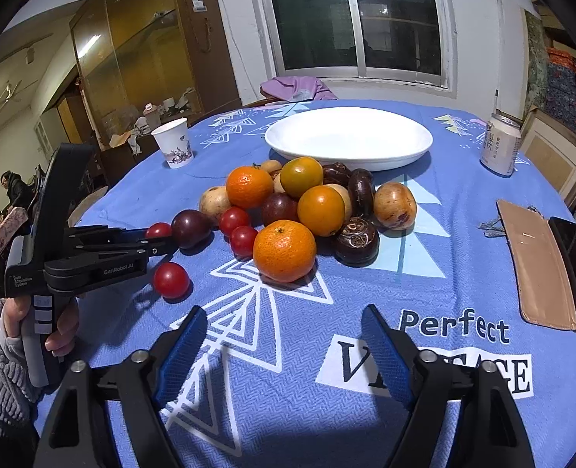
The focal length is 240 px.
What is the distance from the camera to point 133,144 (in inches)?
47.21

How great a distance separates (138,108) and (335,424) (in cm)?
219.7

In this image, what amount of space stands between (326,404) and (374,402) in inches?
1.07

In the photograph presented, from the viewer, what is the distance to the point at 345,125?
40.5 cm

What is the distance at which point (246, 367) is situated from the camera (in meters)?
0.129

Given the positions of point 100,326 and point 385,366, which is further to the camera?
point 100,326

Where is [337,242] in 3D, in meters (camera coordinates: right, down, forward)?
(0.039, 0.006, 0.182)

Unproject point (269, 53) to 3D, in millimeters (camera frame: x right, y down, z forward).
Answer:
(-116, -1175, 1209)

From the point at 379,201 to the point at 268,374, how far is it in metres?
0.159

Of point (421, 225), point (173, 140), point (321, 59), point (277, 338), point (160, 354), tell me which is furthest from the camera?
point (321, 59)

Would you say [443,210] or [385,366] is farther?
[443,210]

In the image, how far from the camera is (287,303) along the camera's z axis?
0.167 m

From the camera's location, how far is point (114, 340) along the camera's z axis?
0.495ft

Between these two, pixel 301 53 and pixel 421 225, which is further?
pixel 301 53

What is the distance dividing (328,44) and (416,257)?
1.555m

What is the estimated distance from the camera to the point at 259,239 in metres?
0.171

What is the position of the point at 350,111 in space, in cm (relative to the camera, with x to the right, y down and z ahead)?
(12.3, -24.2, 41.1)

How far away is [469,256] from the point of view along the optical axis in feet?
0.531

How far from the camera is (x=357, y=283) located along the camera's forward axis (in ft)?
0.554

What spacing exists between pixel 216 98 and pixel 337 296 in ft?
4.665

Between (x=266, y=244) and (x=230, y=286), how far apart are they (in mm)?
51

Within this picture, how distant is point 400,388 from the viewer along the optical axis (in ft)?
0.202

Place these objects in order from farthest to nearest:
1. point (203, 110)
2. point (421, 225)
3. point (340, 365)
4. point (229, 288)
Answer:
point (203, 110) → point (421, 225) → point (229, 288) → point (340, 365)
